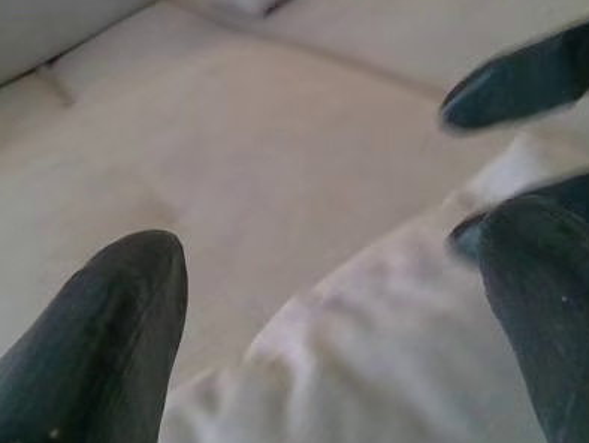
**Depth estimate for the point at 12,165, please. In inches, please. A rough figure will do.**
about 32in

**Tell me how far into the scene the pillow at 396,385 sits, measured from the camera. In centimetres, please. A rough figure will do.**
about 25cm

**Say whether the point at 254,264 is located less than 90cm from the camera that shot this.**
yes

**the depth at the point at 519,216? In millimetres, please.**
about 97mm

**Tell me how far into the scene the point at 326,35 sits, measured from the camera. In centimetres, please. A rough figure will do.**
about 82cm

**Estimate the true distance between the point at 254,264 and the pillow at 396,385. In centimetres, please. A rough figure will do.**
about 26cm

